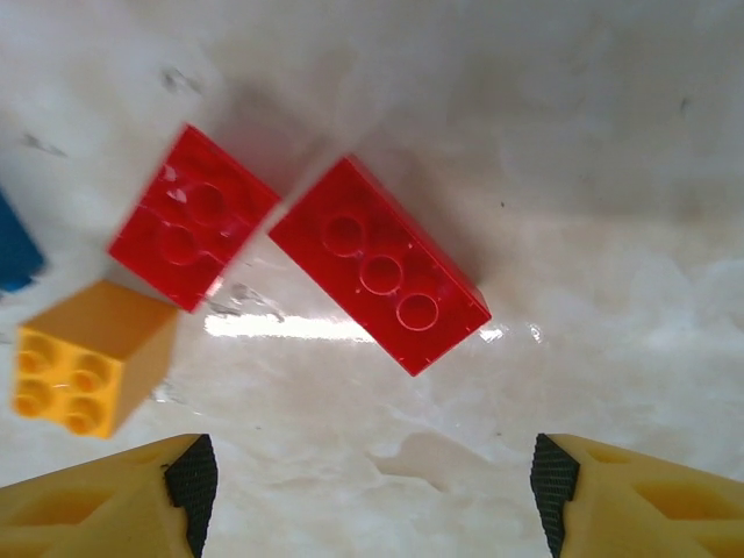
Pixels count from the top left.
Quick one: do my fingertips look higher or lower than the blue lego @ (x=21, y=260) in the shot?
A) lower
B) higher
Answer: A
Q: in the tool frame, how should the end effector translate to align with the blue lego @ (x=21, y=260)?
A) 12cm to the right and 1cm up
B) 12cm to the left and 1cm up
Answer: B
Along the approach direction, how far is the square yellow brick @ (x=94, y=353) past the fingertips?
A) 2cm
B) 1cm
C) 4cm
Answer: C
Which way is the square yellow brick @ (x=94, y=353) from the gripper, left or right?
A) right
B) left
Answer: B
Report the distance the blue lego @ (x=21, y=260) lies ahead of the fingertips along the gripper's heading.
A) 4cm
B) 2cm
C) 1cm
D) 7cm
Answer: D
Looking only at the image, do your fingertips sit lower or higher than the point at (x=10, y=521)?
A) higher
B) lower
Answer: A
